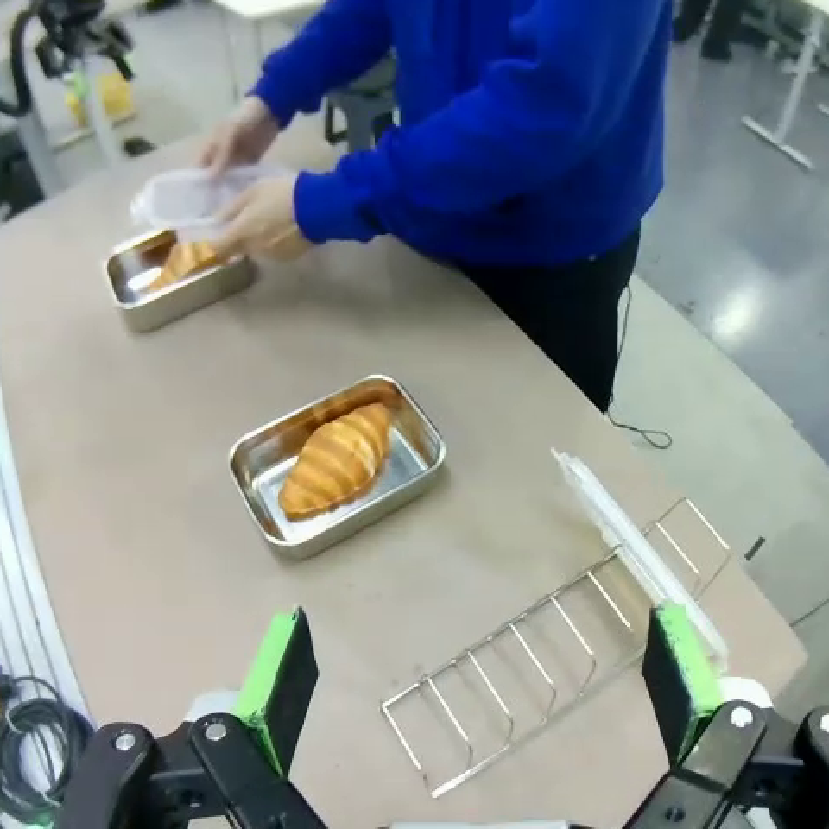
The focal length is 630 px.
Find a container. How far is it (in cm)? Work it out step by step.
Location: (261, 458)
Edge pixels: (308, 407), (371, 522)
Size in the image = √((371 - 308)² + (522 - 407)²) = 131 px
Physical size ≈ 12.9 cm
Distance = focal length · physical size / size in the image = 630 · 12.9 / 131 = 62.0 cm
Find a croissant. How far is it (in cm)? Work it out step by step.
Location: (342, 456)
Edge pixels: (282, 489), (389, 436)
Size in the image = √((389 - 282)² + (489 - 436)²) = 119 px
Physical size ≈ 11.6 cm
Distance = focal length · physical size / size in the image = 630 · 11.6 / 119 = 61.4 cm
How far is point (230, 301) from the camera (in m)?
0.752
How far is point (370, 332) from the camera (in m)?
0.722
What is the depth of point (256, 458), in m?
0.595
